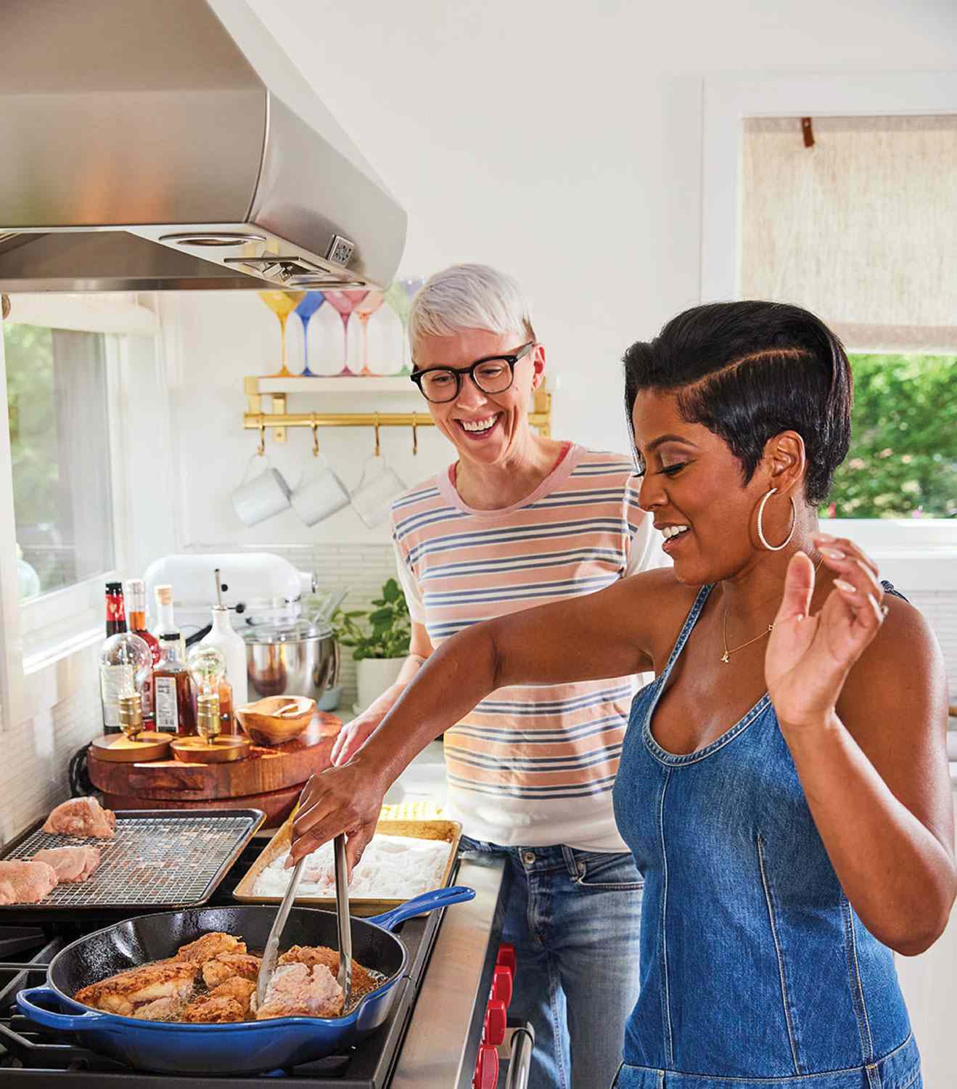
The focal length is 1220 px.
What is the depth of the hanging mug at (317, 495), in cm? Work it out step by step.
Endpoints: (312, 458), (345, 507)
True size: about 14.4 cm
Size in pixels = sqrt((345 - 312)^2 + (507 - 458)^2) = 59 px
Depth = focal length * true size / size in pixels = 1220 * 14.4 / 59 = 297.8 cm
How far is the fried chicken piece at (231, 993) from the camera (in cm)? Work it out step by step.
Endpoints: (208, 993), (256, 993)
True size: about 5.0 cm
Size in pixels = 256 - 208 = 48 px
Depth = focal length * true size / size in pixels = 1220 * 5.0 / 48 = 127.1 cm
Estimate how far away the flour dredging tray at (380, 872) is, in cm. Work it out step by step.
Endpoints: (251, 866), (454, 869)
True size: about 28.6 cm
Size in pixels = sqrt((454 - 251)^2 + (869 - 866)^2) = 203 px
Depth = focal length * true size / size in pixels = 1220 * 28.6 / 203 = 171.9 cm
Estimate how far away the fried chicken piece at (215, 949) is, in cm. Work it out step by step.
Endpoints: (175, 959), (243, 941)
True size: about 8.0 cm
Size in pixels = sqrt((243 - 175)^2 + (959 - 941)^2) = 70 px
Depth = focal length * true size / size in pixels = 1220 * 8.0 / 70 = 139.4 cm
